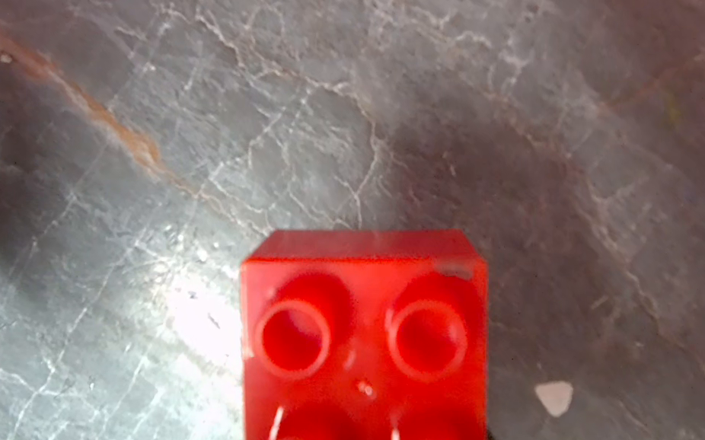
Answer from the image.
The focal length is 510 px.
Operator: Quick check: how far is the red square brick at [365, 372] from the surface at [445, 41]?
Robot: 79 millimeters
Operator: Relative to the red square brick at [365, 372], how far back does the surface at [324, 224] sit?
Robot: 58 millimeters
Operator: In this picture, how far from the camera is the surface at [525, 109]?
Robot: 120 millimeters
